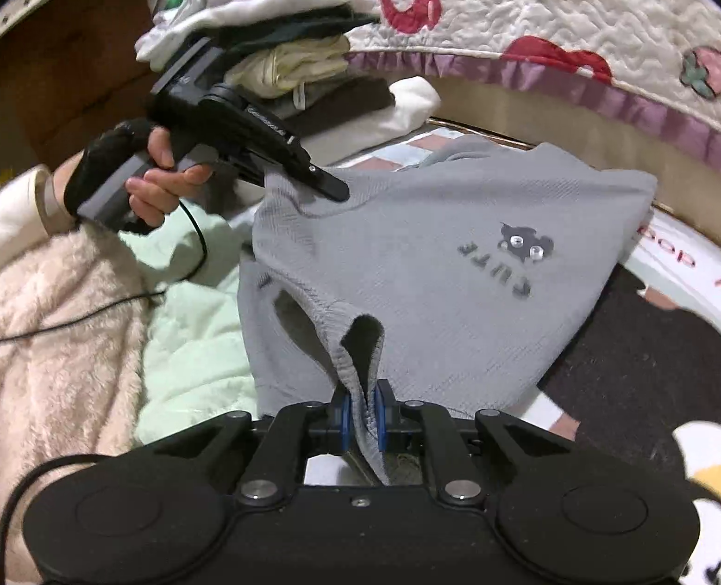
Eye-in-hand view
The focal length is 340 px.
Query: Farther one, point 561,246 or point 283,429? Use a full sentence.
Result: In terms of distance to the camera, between point 561,246 and point 283,429 the larger belongs to point 561,246.
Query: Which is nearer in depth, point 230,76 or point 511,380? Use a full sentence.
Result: In the depth comparison of point 230,76 and point 511,380, the closer one is point 511,380.
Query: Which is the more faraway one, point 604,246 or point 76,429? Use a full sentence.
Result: Depth comparison of point 604,246 and point 76,429: the farther is point 604,246.
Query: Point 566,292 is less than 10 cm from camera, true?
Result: no
